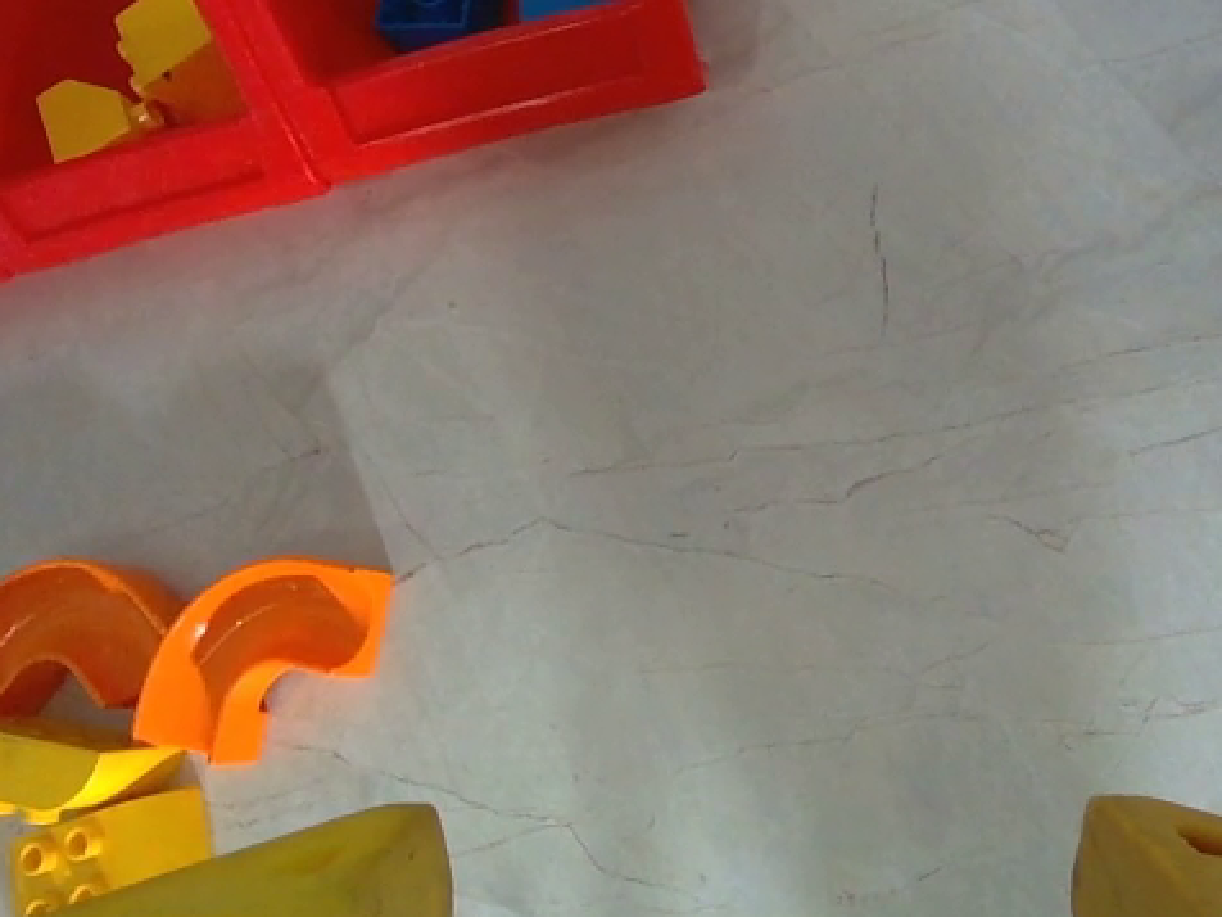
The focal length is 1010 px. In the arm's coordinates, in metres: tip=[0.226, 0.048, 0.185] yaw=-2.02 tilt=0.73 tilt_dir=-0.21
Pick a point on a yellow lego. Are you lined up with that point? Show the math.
Yellow lego: pixel (78, 859)
Where the gripper would land, going straight down: (901, 772)
Gap right in the image: about -0.234 m
Gap up in the image: about -0.023 m
Image right, in the arm's axes = (cos(yaw), sin(yaw)) = (cos(-2.02), sin(-2.02)) = (-0.434, -0.901)
Image up, in the arm's axes = (-sin(yaw), cos(yaw)) = (0.901, -0.434)
Move = gap right * image right + gap up * image up = -0.234 * (-0.434, -0.901) + (-0.023) * (0.901, -0.434) = (0.081, 0.221) m
Target = tip + move = (0.226, 0.048) + (0.081, 0.221) = (0.307, 0.269) m
Distance to move = sqrt(0.081^2 + 0.221^2) = 0.235 m
Lined up (within 0.02 m)? 0.235 >= 0.02, so no
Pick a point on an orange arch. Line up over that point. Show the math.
Orange arch: pixel (278, 615)
Where the gripper would land, going straight down: (901, 772)
Gap right in the image: about -0.182 m
Gap up in the image: about 0.046 m
Image right, in the arm's axes = (cos(yaw), sin(yaw)) = (cos(-2.02), sin(-2.02)) = (-0.434, -0.901)
Image up, in the arm's axes = (-sin(yaw), cos(yaw)) = (0.901, -0.434)
Move = gap right * image right + gap up * image up = -0.182 * (-0.434, -0.901) + 0.046 * (0.901, -0.434) = (0.120, 0.144) m
Target = tip + move = (0.226, 0.048) + (0.120, 0.144) = (0.346, 0.192) m
Distance to move = sqrt(0.120^2 + 0.144^2) = 0.187 m
Lined up before the move (within 0.02 m)? 0.187 >= 0.02, so no
